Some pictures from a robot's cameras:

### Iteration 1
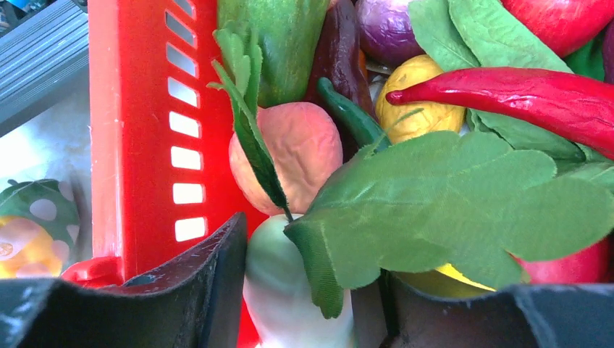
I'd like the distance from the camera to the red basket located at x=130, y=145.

about 4.4 in

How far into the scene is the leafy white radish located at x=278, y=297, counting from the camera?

about 4.5 in

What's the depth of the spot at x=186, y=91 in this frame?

about 5.8 in


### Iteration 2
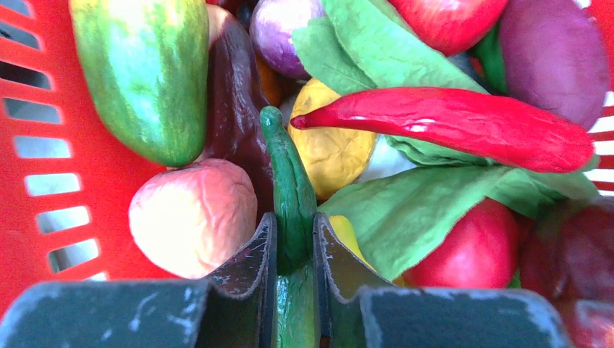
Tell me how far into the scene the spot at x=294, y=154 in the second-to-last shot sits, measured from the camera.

about 5.9 in

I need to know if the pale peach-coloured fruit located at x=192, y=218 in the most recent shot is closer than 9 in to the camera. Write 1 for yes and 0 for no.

1


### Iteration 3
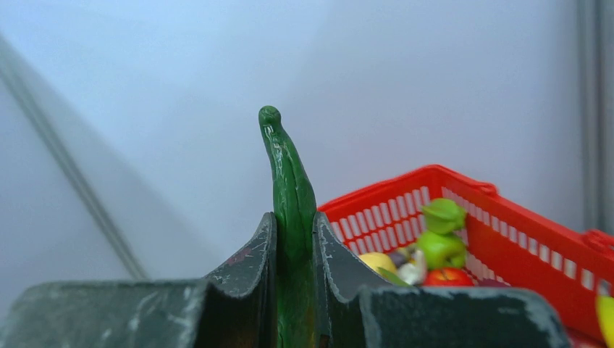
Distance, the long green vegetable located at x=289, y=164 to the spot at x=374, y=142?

about 21.3 in


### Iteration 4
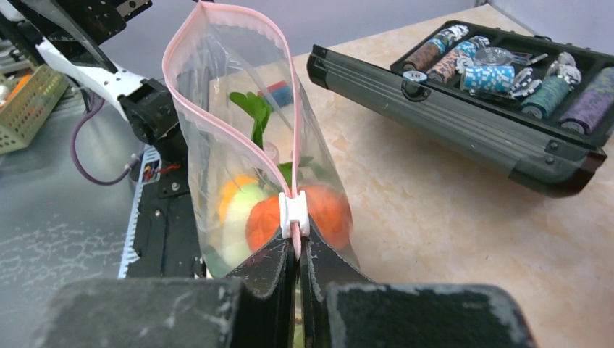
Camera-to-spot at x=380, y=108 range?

about 14.0 in

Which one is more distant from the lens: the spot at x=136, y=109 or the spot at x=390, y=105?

the spot at x=136, y=109

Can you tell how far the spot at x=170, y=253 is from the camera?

about 18.2 in

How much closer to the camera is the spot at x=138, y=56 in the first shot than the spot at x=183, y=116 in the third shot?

24.7 in

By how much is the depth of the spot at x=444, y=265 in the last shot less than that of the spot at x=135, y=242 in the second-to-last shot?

23.3 in

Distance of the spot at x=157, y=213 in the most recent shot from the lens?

about 20.1 in

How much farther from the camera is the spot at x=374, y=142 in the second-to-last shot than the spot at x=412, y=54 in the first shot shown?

17.8 in

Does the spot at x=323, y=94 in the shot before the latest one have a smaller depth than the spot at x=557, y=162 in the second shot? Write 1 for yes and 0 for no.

0

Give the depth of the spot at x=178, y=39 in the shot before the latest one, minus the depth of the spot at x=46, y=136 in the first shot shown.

10.2 in

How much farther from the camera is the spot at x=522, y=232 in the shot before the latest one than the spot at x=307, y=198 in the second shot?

9.5 in

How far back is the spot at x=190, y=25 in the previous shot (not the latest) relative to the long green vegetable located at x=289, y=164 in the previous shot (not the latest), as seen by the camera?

about 20.2 in

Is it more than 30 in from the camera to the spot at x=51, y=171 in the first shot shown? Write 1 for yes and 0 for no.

0

